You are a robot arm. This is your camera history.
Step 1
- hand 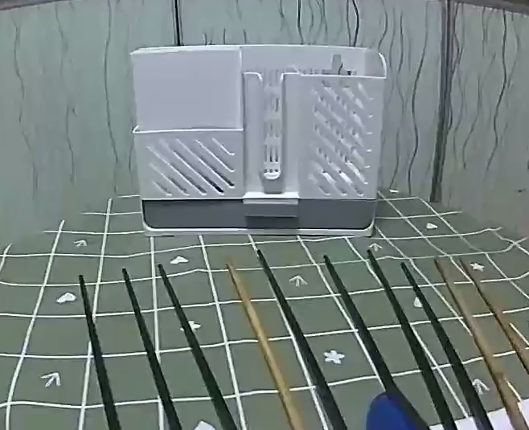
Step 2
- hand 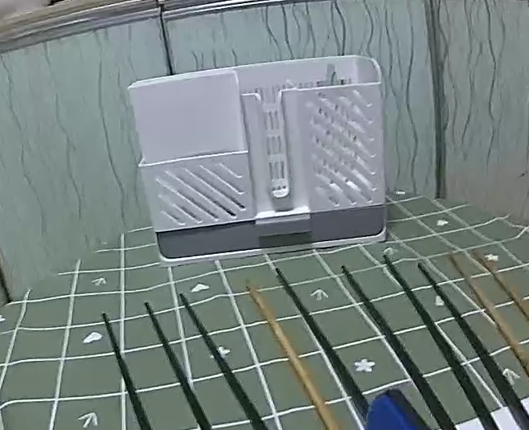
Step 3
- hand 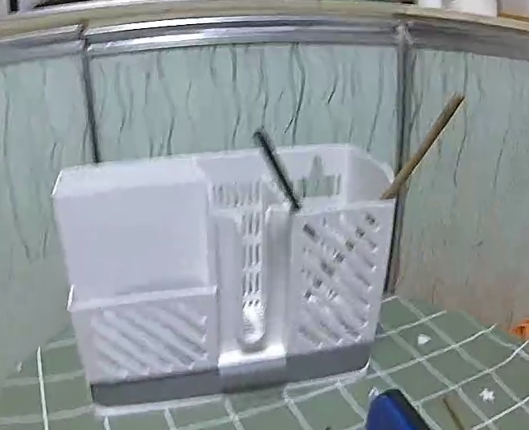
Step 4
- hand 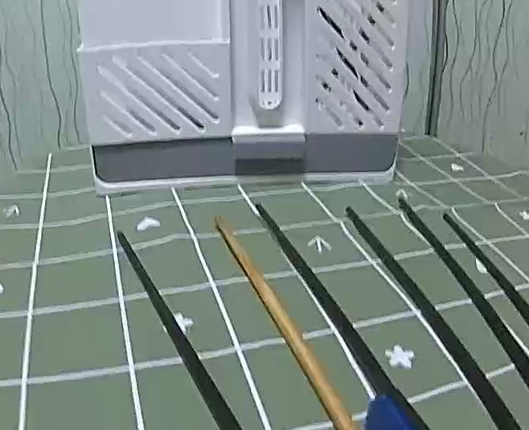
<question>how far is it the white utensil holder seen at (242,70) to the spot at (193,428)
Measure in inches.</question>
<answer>9.6 in</answer>
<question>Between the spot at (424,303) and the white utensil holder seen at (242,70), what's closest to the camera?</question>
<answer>the spot at (424,303)</answer>
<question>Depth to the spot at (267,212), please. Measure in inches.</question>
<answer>12.9 in</answer>
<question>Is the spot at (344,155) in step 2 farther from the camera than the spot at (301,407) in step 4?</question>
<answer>yes</answer>
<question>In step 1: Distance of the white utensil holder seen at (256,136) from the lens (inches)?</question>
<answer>18.4 in</answer>
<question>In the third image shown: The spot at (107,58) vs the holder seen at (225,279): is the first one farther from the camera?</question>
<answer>yes</answer>
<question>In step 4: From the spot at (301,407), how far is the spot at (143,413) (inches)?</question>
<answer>2.5 in</answer>
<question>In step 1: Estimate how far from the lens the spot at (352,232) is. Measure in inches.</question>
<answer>19.9 in</answer>
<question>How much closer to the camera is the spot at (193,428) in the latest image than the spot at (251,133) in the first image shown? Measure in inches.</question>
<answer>11.3 in</answer>
